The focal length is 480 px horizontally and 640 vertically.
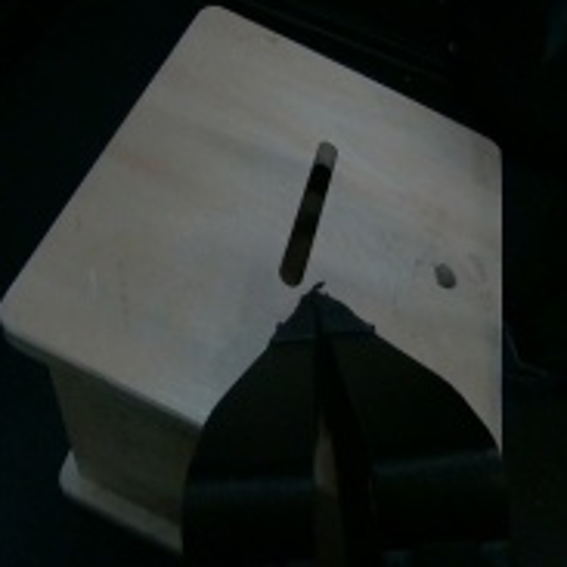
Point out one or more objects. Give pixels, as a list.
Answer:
- drawer [233,156]

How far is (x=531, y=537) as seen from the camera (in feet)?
0.827

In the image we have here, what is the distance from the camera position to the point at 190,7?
1.300 feet

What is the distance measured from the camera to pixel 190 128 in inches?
6.80

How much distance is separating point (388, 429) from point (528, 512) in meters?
0.222

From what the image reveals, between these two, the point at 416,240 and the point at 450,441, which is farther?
the point at 416,240

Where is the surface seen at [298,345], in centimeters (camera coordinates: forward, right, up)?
(11.6, 0.4, -1.1)

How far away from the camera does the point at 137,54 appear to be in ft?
1.165

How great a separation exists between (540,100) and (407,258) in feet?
1.039

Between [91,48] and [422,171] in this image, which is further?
[91,48]

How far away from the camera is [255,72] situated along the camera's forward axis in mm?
194

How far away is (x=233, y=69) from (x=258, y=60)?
0.012 metres

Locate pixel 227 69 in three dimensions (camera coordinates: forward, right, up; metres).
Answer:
(0.191, -0.022, 0.064)

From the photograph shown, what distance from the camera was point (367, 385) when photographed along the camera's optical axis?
0.316 feet

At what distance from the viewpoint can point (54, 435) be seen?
0.223 m

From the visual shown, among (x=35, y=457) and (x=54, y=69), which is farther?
(x=54, y=69)

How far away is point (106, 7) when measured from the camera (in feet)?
1.217

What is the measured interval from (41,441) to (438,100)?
0.357 meters
